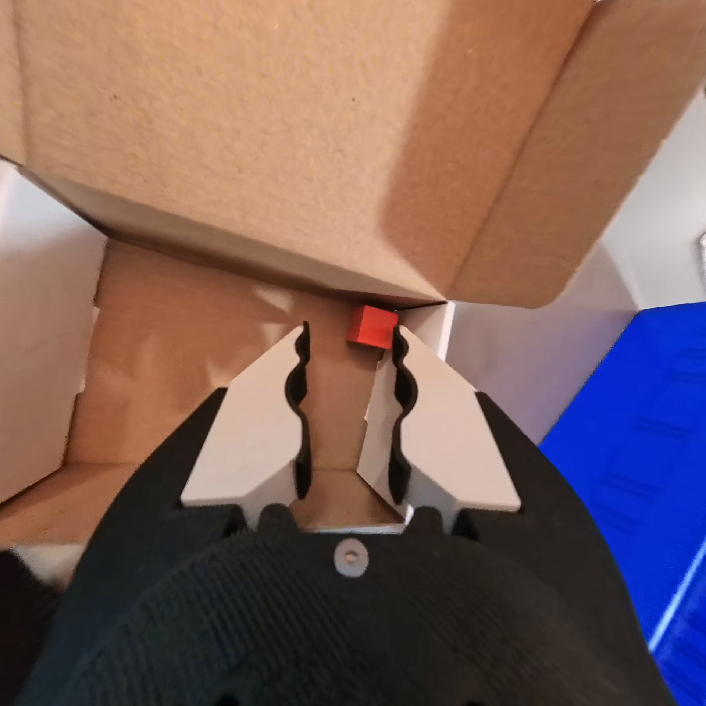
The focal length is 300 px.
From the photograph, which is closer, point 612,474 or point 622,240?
point 612,474

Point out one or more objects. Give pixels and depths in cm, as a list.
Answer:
- cube (372, 326): 15.7 cm
- blue bin (630, 458): 19.0 cm
- raised lid (248, 134): 8.7 cm
- mailer (153, 382): 14.1 cm

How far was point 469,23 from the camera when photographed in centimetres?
8.5

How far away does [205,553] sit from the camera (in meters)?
0.050

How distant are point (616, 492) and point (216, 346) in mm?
248

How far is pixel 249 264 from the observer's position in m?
0.130

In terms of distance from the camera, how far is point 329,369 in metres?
0.172

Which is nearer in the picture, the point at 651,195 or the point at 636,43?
the point at 636,43

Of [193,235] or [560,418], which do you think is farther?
[560,418]

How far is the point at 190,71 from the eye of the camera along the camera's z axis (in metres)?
0.078

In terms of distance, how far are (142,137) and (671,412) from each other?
0.304 meters

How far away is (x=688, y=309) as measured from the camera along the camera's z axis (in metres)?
0.243

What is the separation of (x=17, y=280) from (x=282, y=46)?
0.104 meters

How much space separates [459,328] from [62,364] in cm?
21.0

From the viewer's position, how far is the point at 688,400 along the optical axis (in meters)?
0.192

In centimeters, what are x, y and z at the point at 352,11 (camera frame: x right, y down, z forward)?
(0.0, -9.1, 7.9)

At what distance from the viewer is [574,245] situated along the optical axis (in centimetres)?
8.6

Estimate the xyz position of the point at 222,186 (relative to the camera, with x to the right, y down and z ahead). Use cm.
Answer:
(-4.0, -5.1, 9.2)
